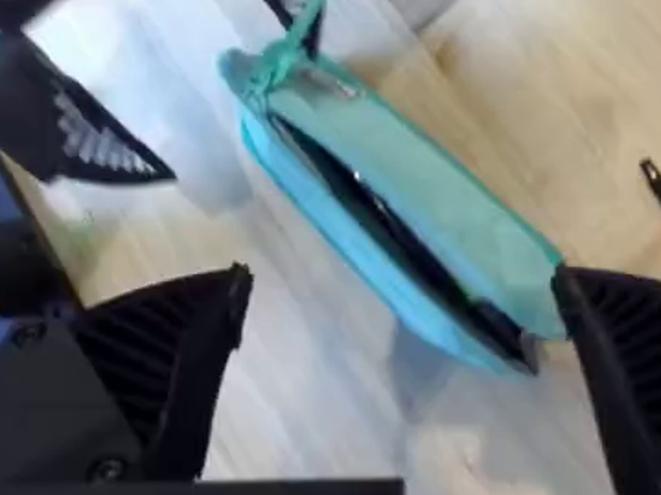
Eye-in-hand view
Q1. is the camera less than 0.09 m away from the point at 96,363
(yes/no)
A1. no

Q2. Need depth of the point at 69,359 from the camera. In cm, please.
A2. approx. 14.1 cm

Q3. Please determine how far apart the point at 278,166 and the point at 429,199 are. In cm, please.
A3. approx. 9.0 cm

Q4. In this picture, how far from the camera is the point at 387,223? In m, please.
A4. approx. 0.331 m

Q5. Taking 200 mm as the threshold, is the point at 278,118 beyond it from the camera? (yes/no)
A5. yes

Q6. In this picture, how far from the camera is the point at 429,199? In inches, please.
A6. approx. 12.9 in

